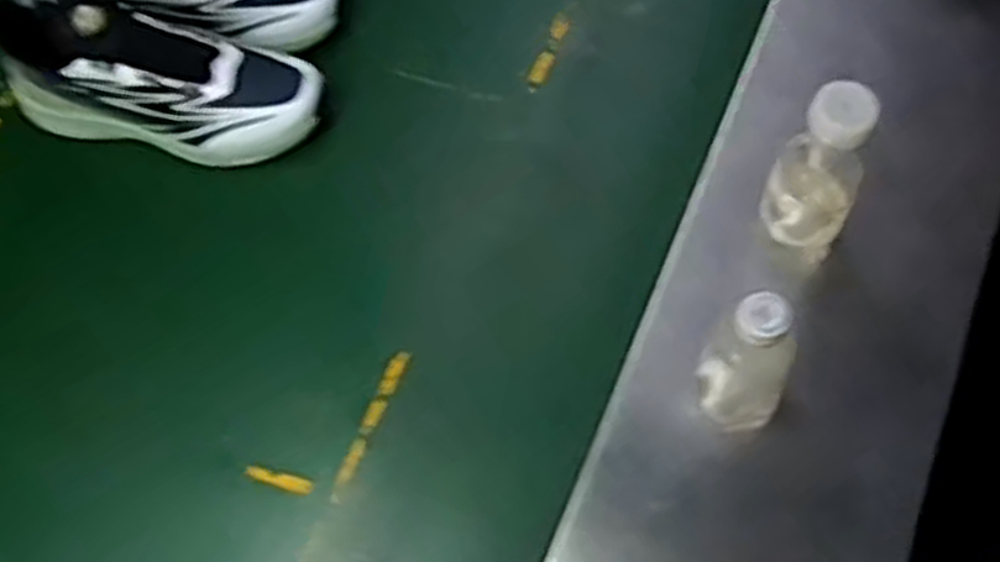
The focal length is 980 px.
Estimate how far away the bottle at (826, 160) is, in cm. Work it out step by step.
Endpoints: (865, 85), (783, 248)
True size ≈ 13.2 cm
Size in pixels = √((865 − 783)² + (248 − 85)²) = 182 px
Distance = focal length × true size ÷ size in pixels = 980 × 13.2 ÷ 182 = 71.1 cm
